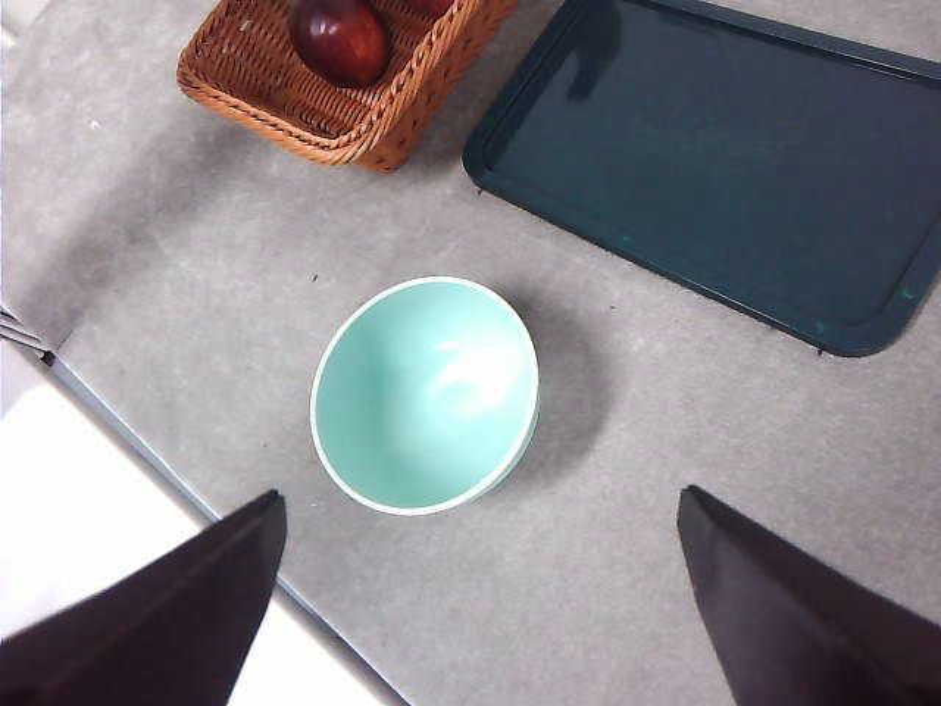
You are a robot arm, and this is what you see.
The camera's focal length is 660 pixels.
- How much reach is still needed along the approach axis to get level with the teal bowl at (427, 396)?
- Estimated 9.4in.
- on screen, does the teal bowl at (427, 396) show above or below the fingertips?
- In the photo, the teal bowl at (427, 396) is above the fingertips.
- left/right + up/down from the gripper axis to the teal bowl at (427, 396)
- Shift 1.3in left and 3.5in down.
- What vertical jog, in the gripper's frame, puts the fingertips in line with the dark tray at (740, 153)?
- It's 1.6in up.
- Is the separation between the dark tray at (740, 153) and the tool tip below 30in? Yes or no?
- yes
